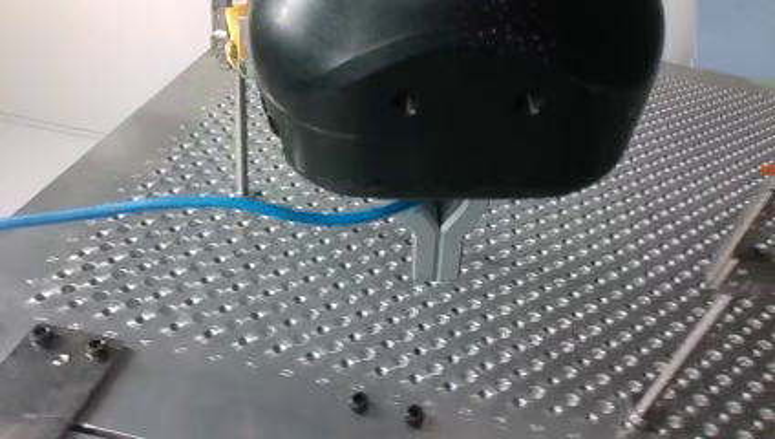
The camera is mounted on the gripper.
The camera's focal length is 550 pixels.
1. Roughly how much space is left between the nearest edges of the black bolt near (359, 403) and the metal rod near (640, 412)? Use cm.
15.0
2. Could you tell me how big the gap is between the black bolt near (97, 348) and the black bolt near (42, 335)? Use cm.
1.9
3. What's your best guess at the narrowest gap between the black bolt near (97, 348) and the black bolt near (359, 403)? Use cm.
13.1
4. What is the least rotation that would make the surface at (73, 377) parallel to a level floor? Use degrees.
2
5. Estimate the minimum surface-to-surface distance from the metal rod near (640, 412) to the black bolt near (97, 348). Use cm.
29.0
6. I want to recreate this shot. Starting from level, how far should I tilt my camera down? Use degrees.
37
